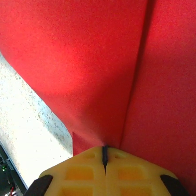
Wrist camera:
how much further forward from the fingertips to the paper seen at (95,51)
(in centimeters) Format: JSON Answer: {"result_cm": 0.6}
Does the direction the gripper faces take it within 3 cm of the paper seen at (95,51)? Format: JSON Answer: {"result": false}
